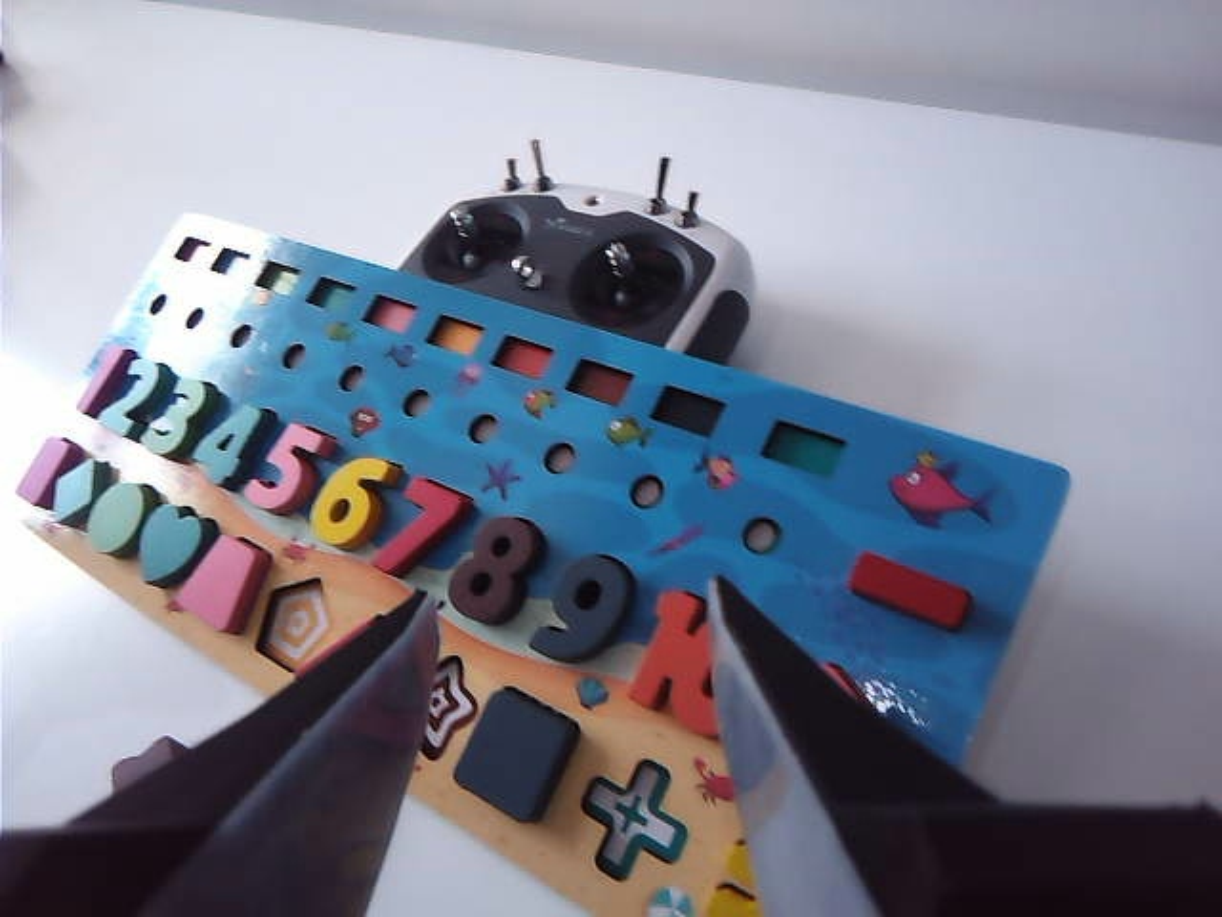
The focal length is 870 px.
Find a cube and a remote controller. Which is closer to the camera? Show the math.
Cube: pixel (518, 747), depth ≈ 27.8 cm
Remote controller: pixel (585, 268), depth ≈ 37.5 cm
Compare the depths: 27.8 < 37.5
Closer to the camera: cube
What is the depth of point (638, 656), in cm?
28.0
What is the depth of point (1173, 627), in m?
0.28
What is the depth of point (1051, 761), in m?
0.27
